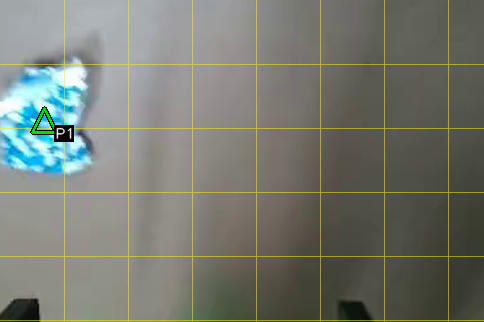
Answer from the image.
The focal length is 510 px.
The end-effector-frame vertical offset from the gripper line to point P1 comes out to 1.4 inches up.
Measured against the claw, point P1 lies left.
